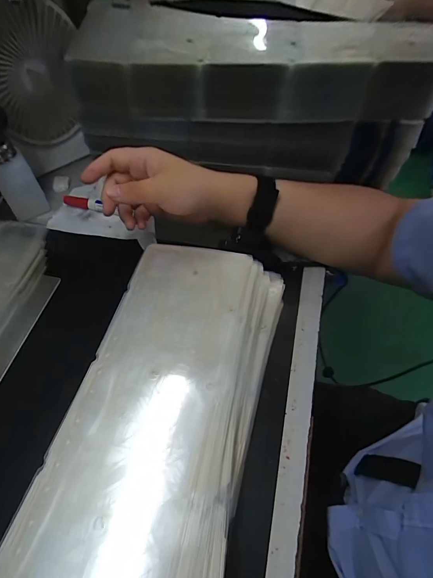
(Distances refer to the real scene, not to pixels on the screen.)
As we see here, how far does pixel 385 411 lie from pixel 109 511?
0.526 meters

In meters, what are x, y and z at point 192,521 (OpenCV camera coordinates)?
(-0.018, 0.175, 0.204)

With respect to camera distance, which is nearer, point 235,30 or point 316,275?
point 316,275

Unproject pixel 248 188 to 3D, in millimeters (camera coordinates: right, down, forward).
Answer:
(33, -104, 376)

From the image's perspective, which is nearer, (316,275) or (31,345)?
(316,275)

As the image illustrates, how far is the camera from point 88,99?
1.438 feet

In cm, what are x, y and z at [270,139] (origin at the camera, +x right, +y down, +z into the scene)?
(6.6, -18.4, 45.5)

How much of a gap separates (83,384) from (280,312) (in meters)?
0.227

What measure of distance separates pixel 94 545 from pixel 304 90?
49.7 centimetres

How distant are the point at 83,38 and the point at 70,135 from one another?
4.78 inches

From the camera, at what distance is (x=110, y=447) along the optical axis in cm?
23.2

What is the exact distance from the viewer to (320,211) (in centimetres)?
39.9

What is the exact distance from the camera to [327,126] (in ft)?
1.437

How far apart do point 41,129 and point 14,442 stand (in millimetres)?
541

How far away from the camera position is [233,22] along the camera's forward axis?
47.8cm

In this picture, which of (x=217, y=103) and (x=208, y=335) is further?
(x=217, y=103)

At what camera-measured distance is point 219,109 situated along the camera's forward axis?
44.0 centimetres

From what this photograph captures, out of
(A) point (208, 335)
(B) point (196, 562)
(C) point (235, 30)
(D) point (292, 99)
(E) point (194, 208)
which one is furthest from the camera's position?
(C) point (235, 30)

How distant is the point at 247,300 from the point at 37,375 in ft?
1.457

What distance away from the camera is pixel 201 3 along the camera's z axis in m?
0.701

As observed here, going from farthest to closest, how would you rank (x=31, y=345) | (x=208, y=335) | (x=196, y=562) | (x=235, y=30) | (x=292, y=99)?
(x=31, y=345), (x=235, y=30), (x=292, y=99), (x=208, y=335), (x=196, y=562)

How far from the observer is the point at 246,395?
0.940 ft

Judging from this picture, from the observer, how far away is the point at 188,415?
9.85 inches
